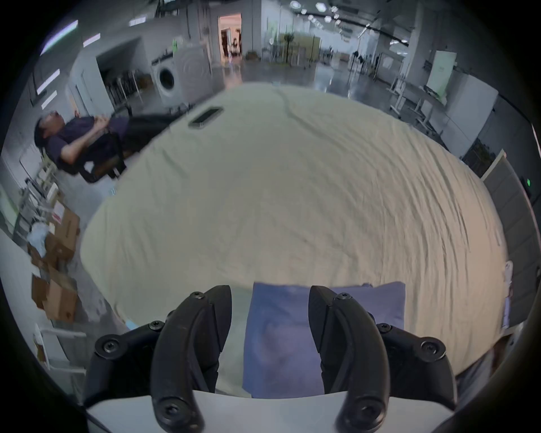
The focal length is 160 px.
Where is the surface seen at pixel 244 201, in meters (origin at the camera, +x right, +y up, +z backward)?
(-0.051, 0.030, -0.311)

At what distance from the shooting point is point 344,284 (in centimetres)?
23.1

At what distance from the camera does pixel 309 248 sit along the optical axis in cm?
26.4

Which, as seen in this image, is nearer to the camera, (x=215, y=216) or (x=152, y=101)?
(x=215, y=216)

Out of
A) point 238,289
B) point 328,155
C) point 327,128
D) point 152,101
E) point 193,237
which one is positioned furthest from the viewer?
point 152,101

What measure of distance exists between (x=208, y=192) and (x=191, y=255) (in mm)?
139

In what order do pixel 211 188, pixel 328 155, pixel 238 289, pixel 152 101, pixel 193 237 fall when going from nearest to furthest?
pixel 238 289, pixel 193 237, pixel 211 188, pixel 328 155, pixel 152 101

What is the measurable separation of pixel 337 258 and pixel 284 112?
0.531 meters

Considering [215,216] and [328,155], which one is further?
[328,155]

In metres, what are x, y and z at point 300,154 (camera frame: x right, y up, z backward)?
(0.075, 0.158, -0.383)

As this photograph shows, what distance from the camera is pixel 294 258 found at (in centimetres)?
25.5

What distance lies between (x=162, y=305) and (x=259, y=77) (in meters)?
3.944

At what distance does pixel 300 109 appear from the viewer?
0.535 m

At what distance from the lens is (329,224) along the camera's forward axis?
0.286m

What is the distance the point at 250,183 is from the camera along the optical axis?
335 millimetres

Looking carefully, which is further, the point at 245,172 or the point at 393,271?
the point at 245,172

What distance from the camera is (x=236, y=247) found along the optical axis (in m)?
0.265

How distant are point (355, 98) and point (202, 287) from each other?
319.7cm

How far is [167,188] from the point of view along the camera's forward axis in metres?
0.331

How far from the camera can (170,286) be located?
0.224 m

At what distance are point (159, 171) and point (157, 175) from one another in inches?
0.57

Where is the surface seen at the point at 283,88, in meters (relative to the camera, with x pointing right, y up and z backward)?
(0.072, 0.704, -0.695)

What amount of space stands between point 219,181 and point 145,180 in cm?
23.2
